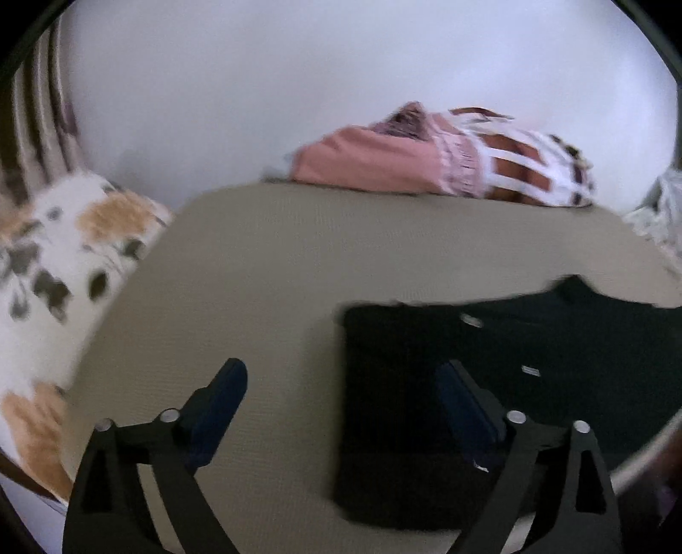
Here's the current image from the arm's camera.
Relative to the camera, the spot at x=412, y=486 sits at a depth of 0.117 m.
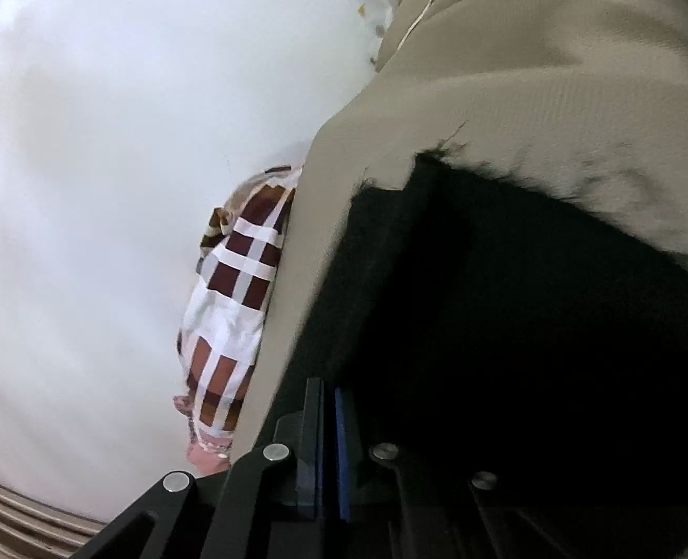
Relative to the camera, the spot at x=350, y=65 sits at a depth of 0.579 m.
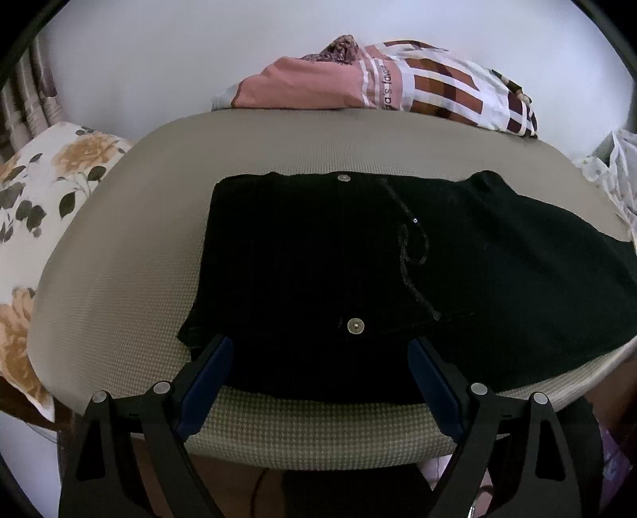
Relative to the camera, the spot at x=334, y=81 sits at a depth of 0.351 m.
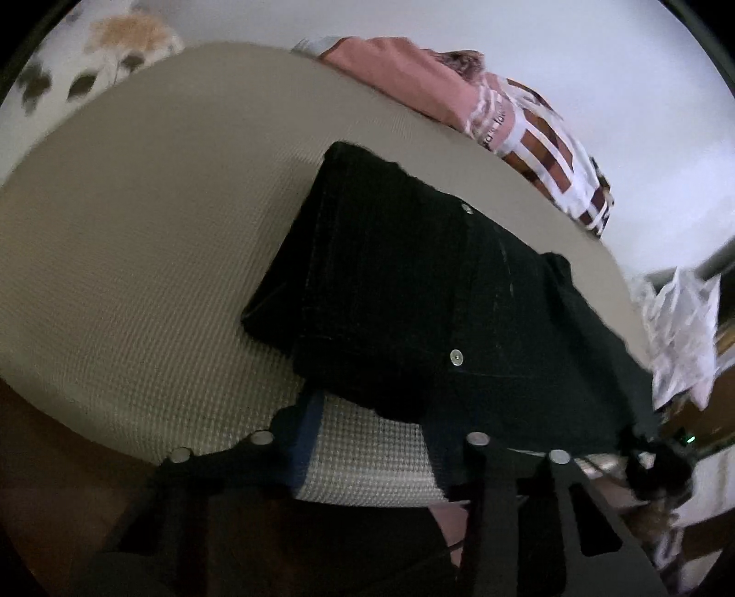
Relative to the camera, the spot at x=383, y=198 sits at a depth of 0.160 m.
